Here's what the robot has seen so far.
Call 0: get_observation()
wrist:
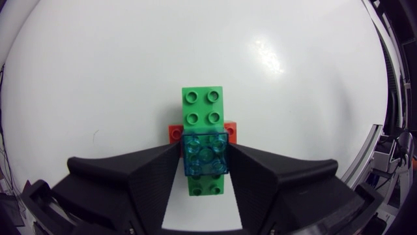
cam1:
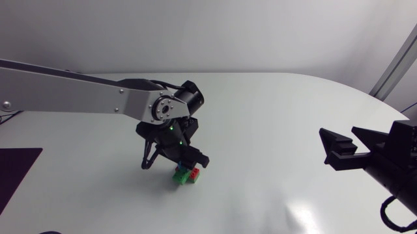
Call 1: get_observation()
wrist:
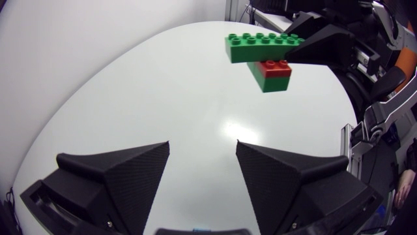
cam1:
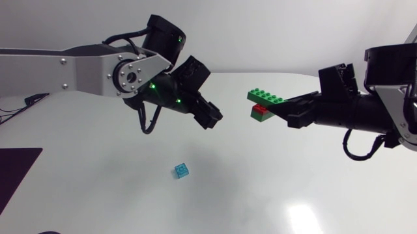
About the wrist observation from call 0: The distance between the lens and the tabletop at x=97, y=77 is 6.2 in.
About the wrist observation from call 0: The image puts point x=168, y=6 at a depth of 6.4 in.
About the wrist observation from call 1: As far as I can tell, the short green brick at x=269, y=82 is 5.4 in from the camera.
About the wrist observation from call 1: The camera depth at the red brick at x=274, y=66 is 5.1 in.
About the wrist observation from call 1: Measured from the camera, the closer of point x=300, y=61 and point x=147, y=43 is point x=300, y=61.
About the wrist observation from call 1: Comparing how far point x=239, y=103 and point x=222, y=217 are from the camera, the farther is point x=239, y=103.
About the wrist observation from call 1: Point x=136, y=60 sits 20.1 in from the camera.
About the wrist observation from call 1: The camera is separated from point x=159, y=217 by 8.3 in.
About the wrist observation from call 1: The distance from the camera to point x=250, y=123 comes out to 13.4 in.
